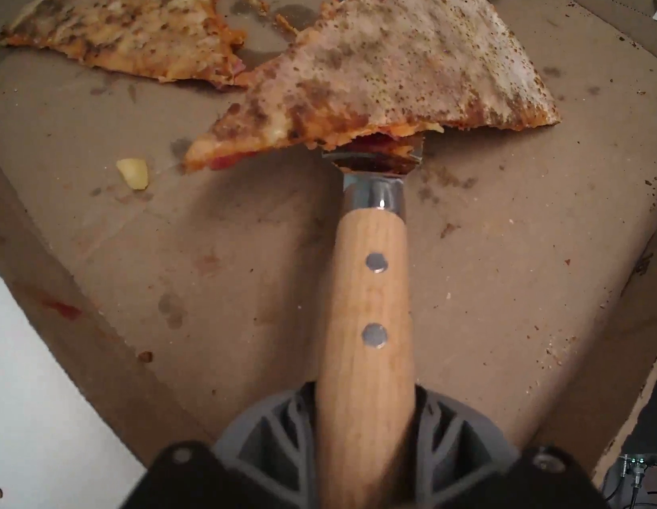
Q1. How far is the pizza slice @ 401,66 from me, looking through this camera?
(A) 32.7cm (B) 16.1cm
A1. (B)

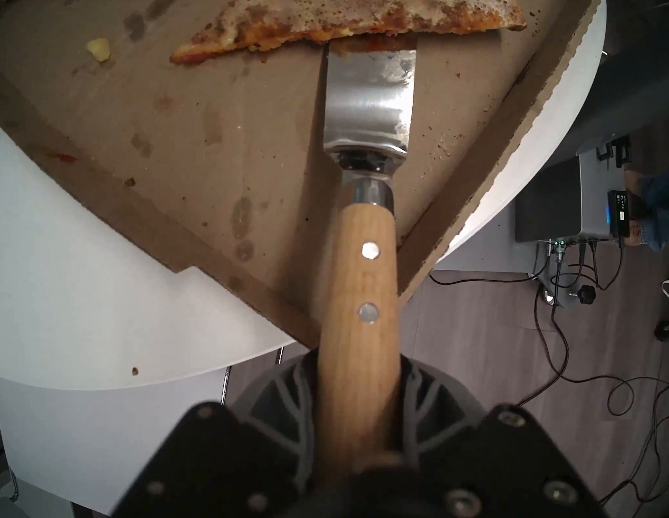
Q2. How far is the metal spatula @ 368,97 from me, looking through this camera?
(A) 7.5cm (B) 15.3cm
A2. (B)

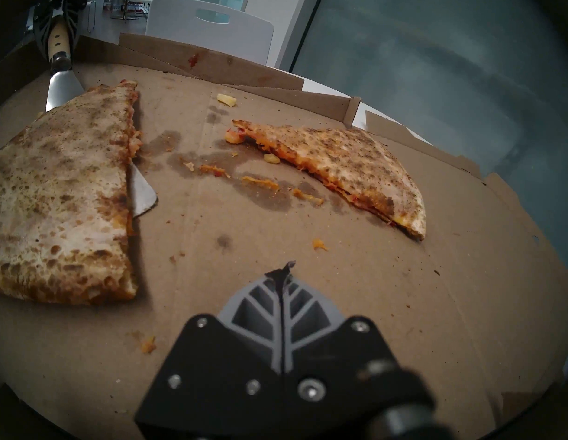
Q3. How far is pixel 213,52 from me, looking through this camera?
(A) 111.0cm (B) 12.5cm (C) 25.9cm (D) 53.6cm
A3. (C)

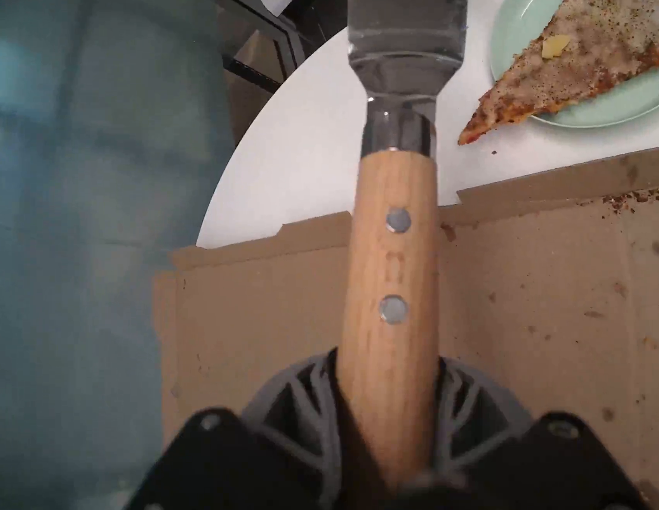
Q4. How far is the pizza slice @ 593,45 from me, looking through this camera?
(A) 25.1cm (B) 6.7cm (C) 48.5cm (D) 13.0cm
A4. (A)

